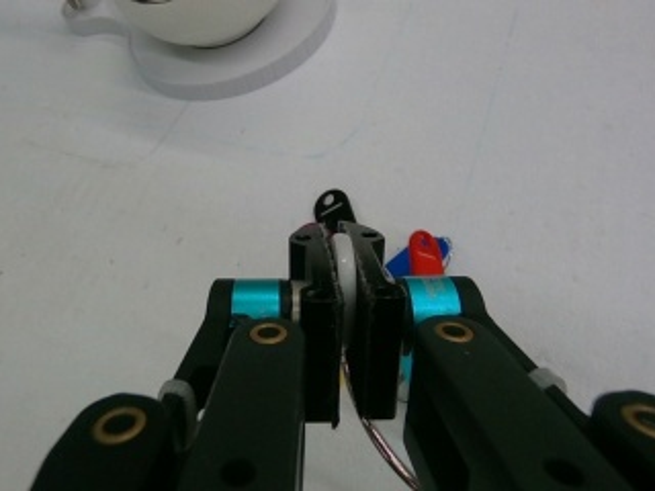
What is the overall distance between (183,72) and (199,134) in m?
0.053

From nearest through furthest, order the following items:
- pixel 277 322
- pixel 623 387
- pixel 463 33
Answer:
1. pixel 277 322
2. pixel 623 387
3. pixel 463 33

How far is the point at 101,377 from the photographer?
0.741 feet

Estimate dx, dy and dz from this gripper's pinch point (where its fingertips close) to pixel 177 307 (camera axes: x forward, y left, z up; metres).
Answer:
(0.127, 0.082, -0.026)

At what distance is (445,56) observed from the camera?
30.0 centimetres

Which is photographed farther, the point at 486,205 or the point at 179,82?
the point at 179,82

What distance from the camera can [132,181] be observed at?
0.288m

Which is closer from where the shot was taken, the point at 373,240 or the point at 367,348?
the point at 367,348

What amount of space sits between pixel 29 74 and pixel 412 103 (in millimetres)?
331

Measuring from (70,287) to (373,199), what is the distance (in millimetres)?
189

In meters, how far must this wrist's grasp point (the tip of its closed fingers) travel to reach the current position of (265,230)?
0.148

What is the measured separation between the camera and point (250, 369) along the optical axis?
6.2 cm

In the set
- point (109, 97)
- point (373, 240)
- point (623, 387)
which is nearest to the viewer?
point (373, 240)

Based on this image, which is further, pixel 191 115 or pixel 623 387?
pixel 191 115

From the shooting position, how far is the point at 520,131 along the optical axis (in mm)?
263

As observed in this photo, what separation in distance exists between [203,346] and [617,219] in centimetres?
22.6

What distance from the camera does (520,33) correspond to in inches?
11.79

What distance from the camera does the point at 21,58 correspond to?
380mm

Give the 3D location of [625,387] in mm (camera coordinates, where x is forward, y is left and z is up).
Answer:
(194, -122, -59)

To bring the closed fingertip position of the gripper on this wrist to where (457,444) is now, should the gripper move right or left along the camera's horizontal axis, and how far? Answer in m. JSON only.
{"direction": "right", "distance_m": 0.019}

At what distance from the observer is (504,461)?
49 millimetres

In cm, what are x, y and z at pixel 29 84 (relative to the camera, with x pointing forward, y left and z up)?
(35.9, 25.7, 13.9)

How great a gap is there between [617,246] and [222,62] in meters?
0.265

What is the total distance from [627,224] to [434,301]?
0.192 m

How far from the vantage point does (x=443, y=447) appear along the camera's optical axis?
0.222 ft

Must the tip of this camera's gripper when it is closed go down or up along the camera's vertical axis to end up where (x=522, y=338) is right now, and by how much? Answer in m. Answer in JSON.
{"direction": "down", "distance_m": 0.034}

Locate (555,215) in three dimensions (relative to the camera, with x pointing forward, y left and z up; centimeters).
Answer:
(23.5, -11.5, 1.5)
